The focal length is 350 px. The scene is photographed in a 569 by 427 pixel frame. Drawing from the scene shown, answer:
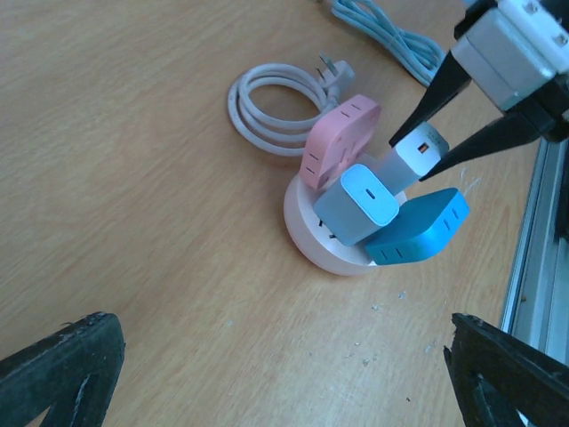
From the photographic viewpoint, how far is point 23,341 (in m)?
0.197

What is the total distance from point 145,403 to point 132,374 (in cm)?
1.8

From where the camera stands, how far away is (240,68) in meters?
0.343

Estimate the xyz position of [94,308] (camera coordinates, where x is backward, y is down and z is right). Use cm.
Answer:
(-21.5, 6.1, -11.7)

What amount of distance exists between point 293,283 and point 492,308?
0.198 metres

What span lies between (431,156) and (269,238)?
5.25 inches

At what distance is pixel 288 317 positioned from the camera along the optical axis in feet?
0.832

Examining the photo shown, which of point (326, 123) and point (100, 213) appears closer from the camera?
point (326, 123)

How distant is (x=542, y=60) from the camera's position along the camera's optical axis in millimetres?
149

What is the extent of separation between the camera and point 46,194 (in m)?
0.234

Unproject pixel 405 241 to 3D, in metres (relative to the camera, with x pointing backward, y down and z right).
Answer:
(-0.211, 0.019, 0.075)

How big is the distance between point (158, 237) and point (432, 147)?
205 millimetres

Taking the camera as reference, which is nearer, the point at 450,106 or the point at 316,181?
the point at 316,181

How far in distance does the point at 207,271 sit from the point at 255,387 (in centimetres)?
8.3

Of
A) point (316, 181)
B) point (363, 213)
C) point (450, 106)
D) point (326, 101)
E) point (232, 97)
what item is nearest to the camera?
point (363, 213)

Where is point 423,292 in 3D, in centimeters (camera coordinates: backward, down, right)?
(-30.2, 7.1, 12.4)

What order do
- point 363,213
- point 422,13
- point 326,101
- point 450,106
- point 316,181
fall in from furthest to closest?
point 422,13
point 450,106
point 326,101
point 316,181
point 363,213

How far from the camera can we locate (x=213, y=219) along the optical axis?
0.266m

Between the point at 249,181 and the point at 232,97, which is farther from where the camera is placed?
the point at 232,97

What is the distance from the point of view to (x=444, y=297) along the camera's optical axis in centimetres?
30.8

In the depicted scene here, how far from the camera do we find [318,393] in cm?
23.8

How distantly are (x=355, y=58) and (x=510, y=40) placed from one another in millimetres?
284

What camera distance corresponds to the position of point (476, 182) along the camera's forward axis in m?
0.391
